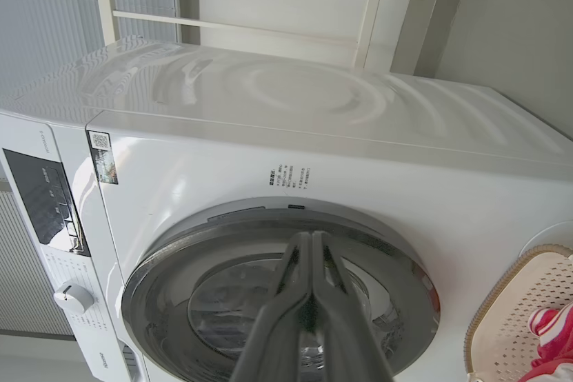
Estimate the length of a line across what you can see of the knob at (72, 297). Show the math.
Actual span ≈ 5.5 cm
Edges: (61, 286), (85, 310)
Span in the image = √((85 - 61)² + (310 - 286)²) = 34 px
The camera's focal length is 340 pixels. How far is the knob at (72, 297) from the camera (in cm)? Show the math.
Distance from the camera = focal length · actual span / span in the image = 340 · 5.5 / 34 = 55.0 cm
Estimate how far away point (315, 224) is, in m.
0.40
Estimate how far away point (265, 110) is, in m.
0.49
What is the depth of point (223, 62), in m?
0.72
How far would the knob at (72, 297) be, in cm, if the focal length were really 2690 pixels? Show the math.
Distance from the camera = focal length · actual span / span in the image = 2690 · 5.5 / 34 = 435.1 cm
